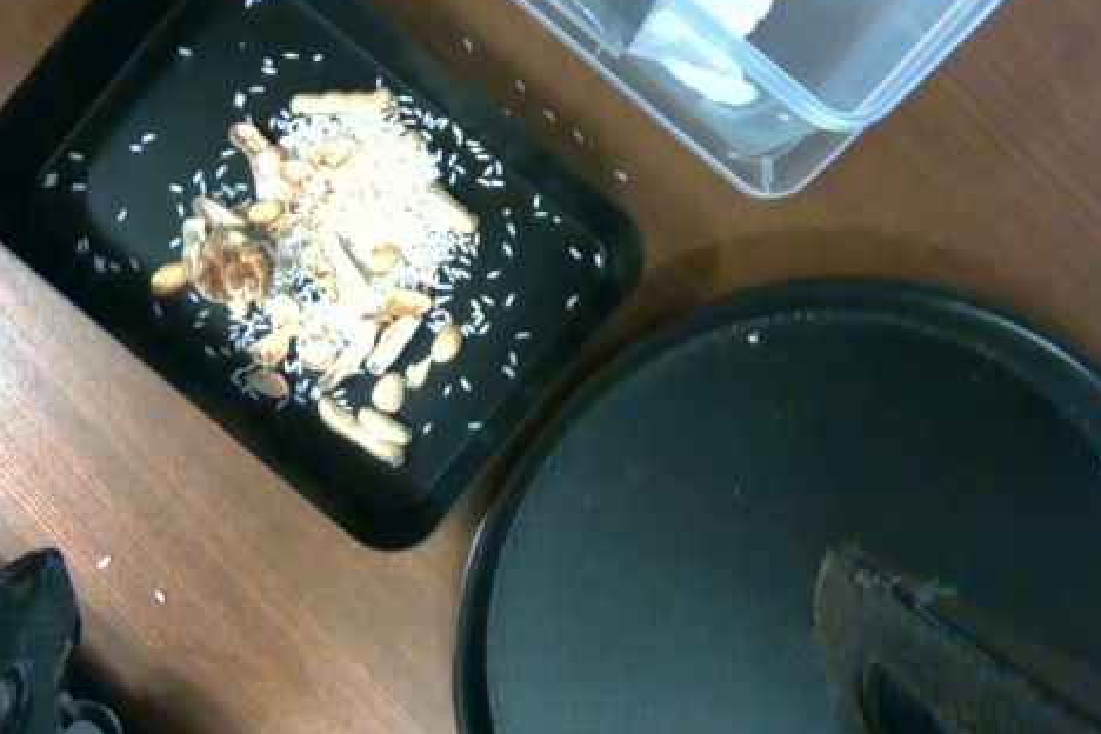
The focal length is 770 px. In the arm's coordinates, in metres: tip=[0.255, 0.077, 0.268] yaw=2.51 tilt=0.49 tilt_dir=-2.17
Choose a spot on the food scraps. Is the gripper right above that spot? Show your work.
Food scraps: pixel (332, 245)
Going straight down, the gripper lands at: (458, 407)
Gap right in the image ≈ -0.062 m
Gap up in the image ≈ 0.078 m
Image right, in the arm's axes = (cos(yaw), sin(yaw)) = (cos(2.51), sin(2.51)) = (-0.807, 0.590)
Image up, in the arm's axes = (-sin(yaw), cos(yaw)) = (-0.590, -0.807)
Move = gap right · image right + gap up · image up = -0.062 · (-0.807, 0.590) + 0.078 · (-0.590, -0.807) = (0.004, -0.100) m
Goal = tip + move = (0.255, 0.077) + (0.004, -0.100) = (0.259, -0.023) m
Distance to move = √(0.004² + (-0.100)²) = 0.100 m
Lined up (within 0.02 m)? 0.100 ≥ 0.02, so no
